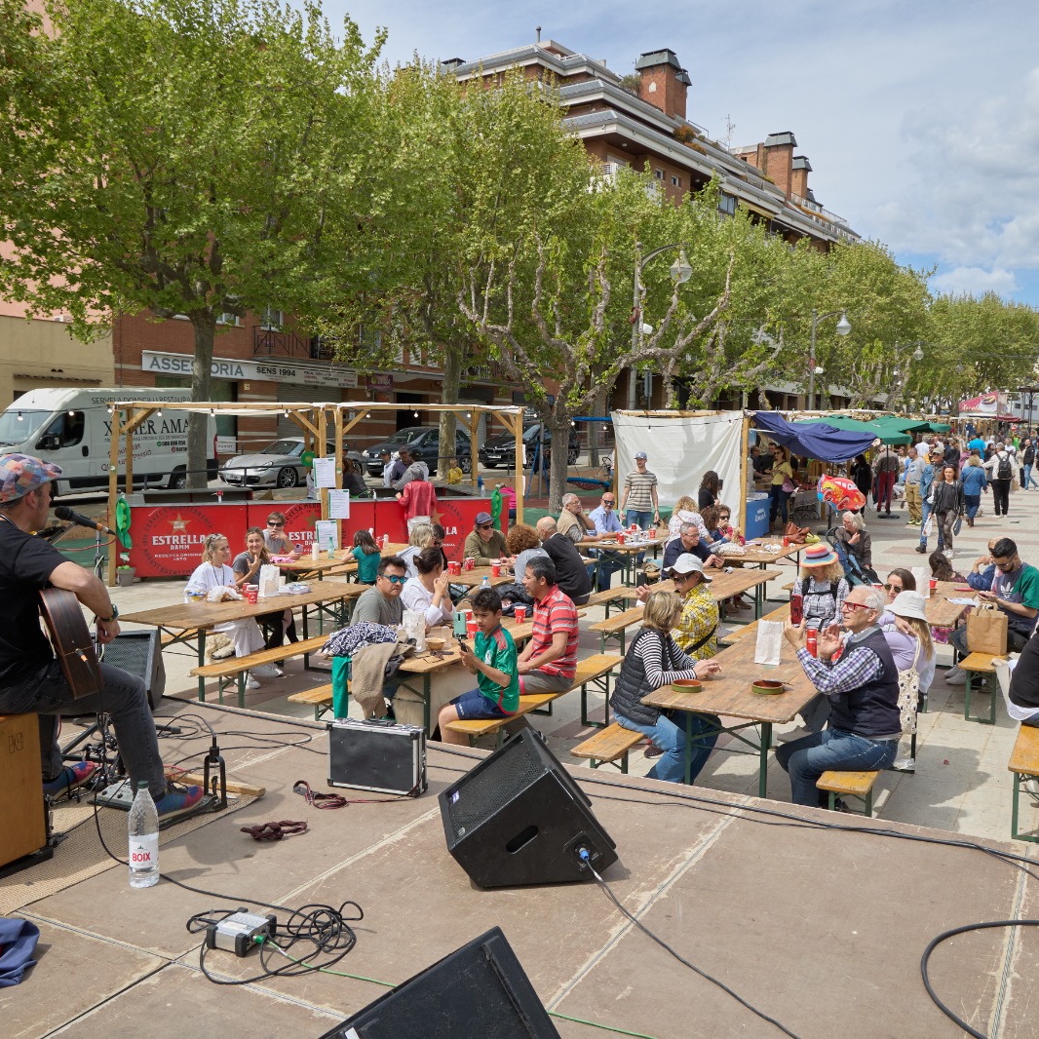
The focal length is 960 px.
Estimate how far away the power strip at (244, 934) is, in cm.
374.4
